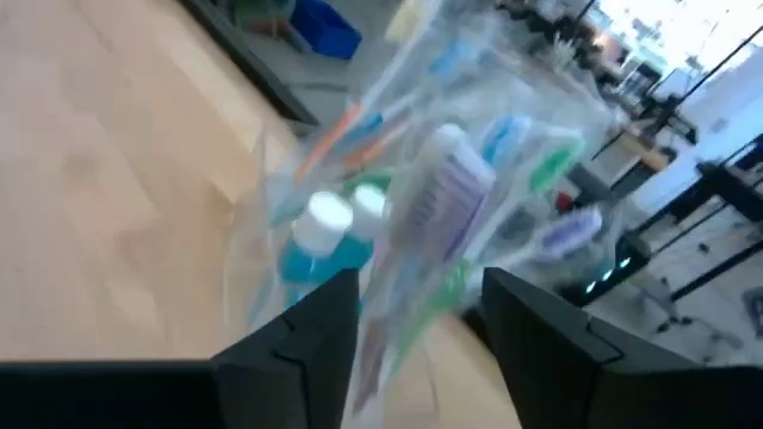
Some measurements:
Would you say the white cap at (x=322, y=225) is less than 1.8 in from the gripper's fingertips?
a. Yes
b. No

b

